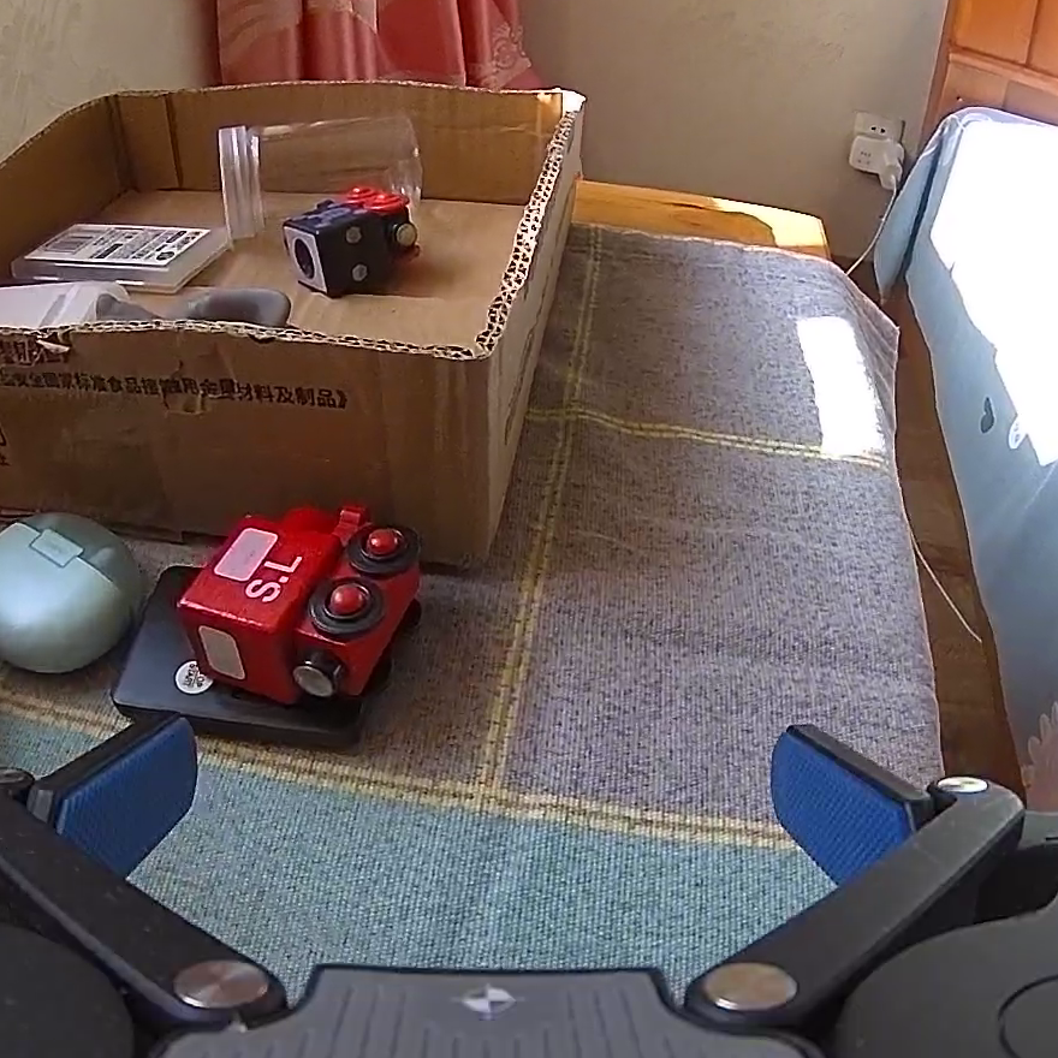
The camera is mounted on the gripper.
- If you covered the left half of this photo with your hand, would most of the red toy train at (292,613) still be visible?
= no
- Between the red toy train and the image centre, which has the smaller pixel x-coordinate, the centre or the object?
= the object
